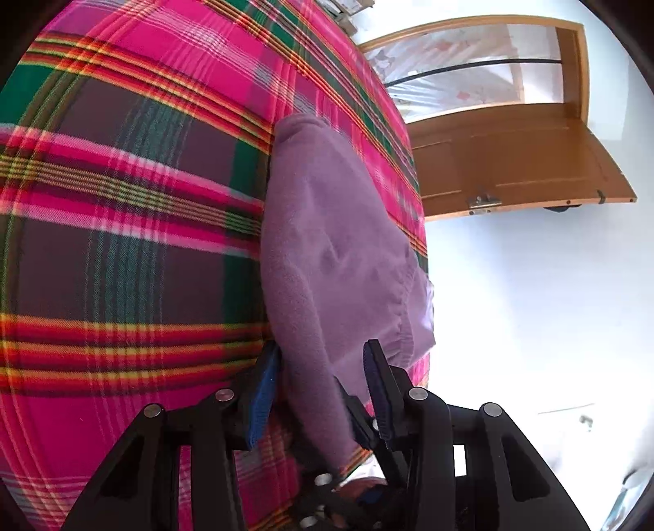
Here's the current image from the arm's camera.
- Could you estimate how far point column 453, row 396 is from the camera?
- I'd estimate 129.1 cm.
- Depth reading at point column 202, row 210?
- It's about 11.1 cm away.
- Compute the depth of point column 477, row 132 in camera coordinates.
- Close to 125.4 cm.
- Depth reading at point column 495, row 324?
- Point column 495, row 324 sits about 118.2 cm away.
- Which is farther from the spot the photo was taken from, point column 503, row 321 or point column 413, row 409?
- Point column 503, row 321, it's more distant.
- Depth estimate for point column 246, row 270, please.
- 13.4 cm or so.
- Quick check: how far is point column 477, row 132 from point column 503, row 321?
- approx 121.9 cm
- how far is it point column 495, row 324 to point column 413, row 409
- approx 145.4 cm
